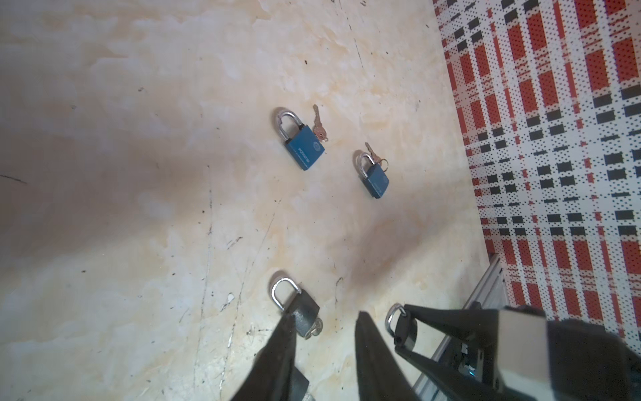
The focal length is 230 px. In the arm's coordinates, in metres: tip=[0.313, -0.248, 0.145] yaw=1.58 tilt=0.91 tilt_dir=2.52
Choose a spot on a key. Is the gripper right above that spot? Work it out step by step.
Key: at (319, 130)
Going straight down, the gripper lands at: (230, 289)
Gap right in the picture ≈ 0.090 m
Gap up in the picture ≈ 0.168 m
Picture right, in the arm's axes = (cos(yaw), sin(yaw)) = (cos(1.58), sin(1.58)) = (-0.009, 1.000)
Picture up, in the arm's axes = (-sin(yaw), cos(yaw)) = (-1.000, -0.009)
Move = gap right * picture right + gap up * picture up = 0.090 * (-0.009, 1.000) + 0.168 * (-1.000, -0.009) = (-0.169, 0.088) m
Goal = tip + move = (0.313, -0.248) + (-0.169, 0.088) = (0.144, -0.160) m
Distance to move = sqrt((-0.169)^2 + 0.088^2) = 0.191 m
Lined up (within 0.02 m)? 0.191 >= 0.02, so no
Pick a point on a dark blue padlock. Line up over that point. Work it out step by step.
Dark blue padlock: at (375, 178)
Going straight down, the gripper lands at: (230, 289)
Gap right in the picture ≈ 0.180 m
Gap up in the picture ≈ 0.123 m
Picture right, in the arm's axes = (cos(yaw), sin(yaw)) = (cos(1.58), sin(1.58)) = (-0.009, 1.000)
Picture up, in the arm's axes = (-sin(yaw), cos(yaw)) = (-1.000, -0.009)
Move = gap right * picture right + gap up * picture up = 0.180 * (-0.009, 1.000) + 0.123 * (-1.000, -0.009) = (-0.125, 0.179) m
Goal = tip + move = (0.313, -0.248) + (-0.125, 0.179) = (0.188, -0.069) m
Distance to move = sqrt((-0.125)^2 + 0.179^2) = 0.218 m
Lined up to begin with (within 0.02 m)? 0.218 >= 0.02, so no
